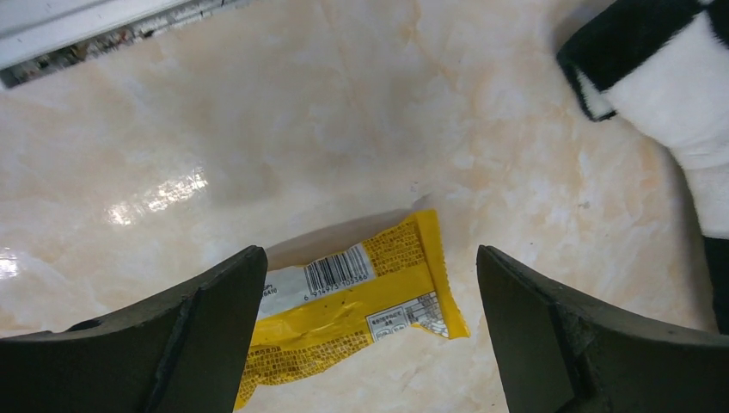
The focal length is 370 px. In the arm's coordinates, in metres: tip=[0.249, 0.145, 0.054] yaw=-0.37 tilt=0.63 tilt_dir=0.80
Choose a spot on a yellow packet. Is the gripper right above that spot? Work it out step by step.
Yellow packet: at (340, 301)
Where the gripper would land: (347, 221)
Offset right in the picture: about -0.010 m
Offset up in the picture: about -0.027 m
Picture right, in the arm's axes = (cos(yaw), sin(yaw)) = (cos(-0.37), sin(-0.37)) = (0.932, -0.362)
Picture up, in the arm's axes = (-sin(yaw), cos(yaw)) = (0.362, 0.932)
Move = offset right * picture right + offset up * picture up = -0.010 * (0.932, -0.362) + (-0.027) * (0.362, 0.932) = (-0.019, -0.022) m
New position = tip + move = (0.249, 0.145) + (-0.019, -0.022) = (0.230, 0.123) m
Length of the move = sqrt((-0.019)^2 + (-0.022)^2) = 0.029 m
Lined up (within 0.02 m)? 0.029 >= 0.02, so no
